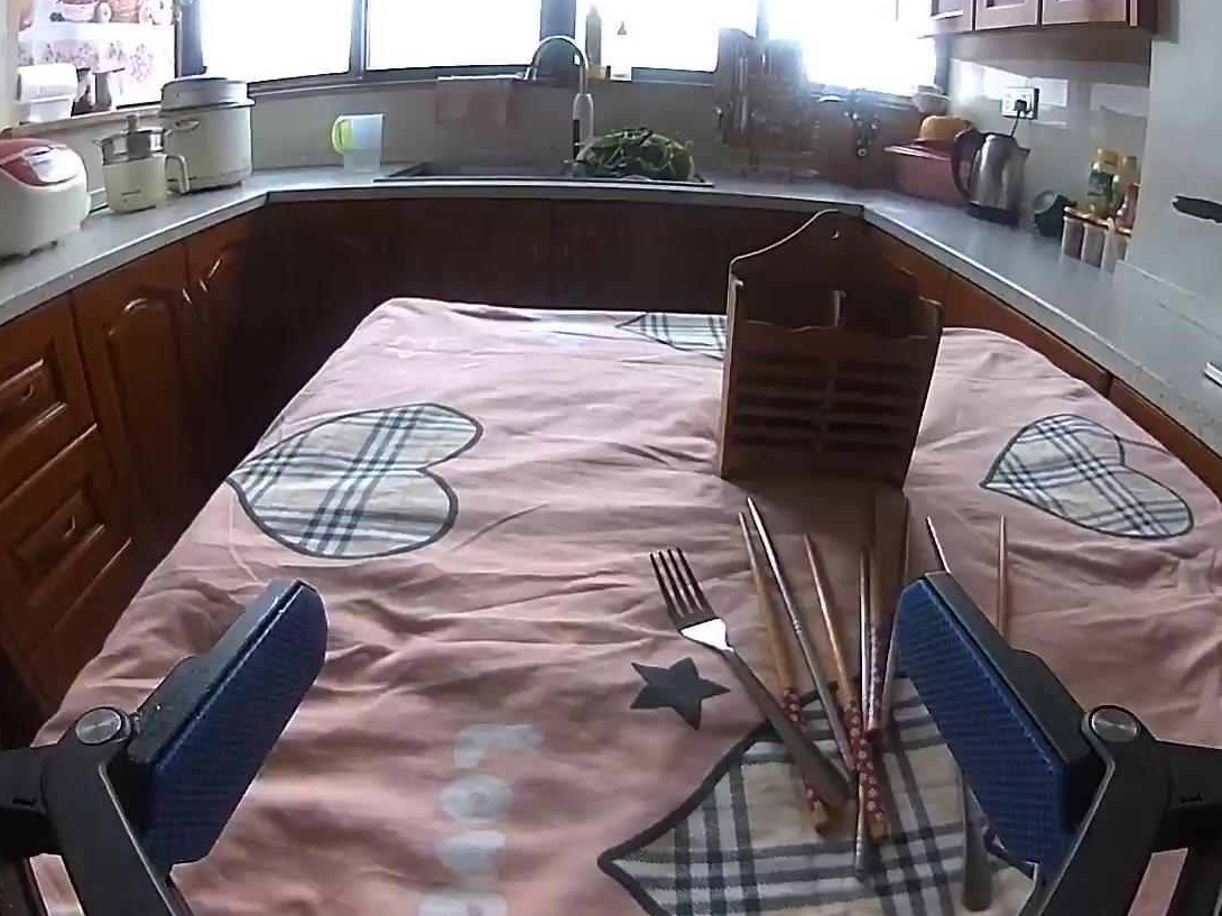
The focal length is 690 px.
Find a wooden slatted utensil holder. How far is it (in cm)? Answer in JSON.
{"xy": [830, 330], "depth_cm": 43.5}
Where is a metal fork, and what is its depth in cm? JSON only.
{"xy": [693, 618], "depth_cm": 34.4}
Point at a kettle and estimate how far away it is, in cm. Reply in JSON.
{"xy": [986, 158], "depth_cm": 145.9}
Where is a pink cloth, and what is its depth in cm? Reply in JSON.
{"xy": [418, 836], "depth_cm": 21.6}
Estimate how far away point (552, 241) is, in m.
1.527
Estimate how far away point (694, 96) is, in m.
1.900
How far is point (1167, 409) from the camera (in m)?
0.537
